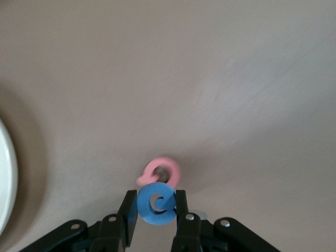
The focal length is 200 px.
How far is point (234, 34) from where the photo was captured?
198mm

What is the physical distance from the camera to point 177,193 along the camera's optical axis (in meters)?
0.15

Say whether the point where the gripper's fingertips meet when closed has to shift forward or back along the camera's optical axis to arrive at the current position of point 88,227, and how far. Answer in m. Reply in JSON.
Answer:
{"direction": "back", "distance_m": 0.049}

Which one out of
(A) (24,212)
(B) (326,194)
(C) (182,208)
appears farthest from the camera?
(A) (24,212)

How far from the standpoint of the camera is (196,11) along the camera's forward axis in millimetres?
202

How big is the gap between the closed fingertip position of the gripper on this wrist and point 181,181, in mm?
39

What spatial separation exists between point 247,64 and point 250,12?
2.06 inches

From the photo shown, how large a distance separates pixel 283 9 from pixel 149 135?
17.9 centimetres

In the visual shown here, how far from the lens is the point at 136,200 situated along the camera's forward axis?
153 millimetres

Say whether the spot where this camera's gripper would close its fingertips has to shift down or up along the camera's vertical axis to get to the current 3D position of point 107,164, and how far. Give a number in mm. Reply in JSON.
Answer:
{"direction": "up", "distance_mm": 22}

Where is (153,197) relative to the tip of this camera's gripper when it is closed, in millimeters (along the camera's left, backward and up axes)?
(3, -13, -2)

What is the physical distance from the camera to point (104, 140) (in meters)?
0.20

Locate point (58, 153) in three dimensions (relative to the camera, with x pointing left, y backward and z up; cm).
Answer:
(11.3, -20.5, -2.7)

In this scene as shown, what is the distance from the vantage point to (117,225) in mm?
110

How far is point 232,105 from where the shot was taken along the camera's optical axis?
195 mm

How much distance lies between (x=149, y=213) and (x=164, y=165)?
0.05 metres

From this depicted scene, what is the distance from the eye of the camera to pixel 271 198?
189 mm

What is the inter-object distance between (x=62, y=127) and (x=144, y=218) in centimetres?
12.4

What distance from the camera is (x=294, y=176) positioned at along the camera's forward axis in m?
0.19

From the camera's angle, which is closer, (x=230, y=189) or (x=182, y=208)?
(x=182, y=208)

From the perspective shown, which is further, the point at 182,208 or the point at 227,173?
the point at 227,173

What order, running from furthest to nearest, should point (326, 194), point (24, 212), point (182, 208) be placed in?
point (24, 212), point (326, 194), point (182, 208)

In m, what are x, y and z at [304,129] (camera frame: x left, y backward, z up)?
(-0.127, -0.189, -0.002)

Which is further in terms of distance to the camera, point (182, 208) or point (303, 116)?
point (303, 116)

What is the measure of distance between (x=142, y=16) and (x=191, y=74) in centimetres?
7.9

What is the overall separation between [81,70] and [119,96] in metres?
0.05

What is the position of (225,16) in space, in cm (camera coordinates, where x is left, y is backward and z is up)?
(-5.6, -19.9, 11.0)
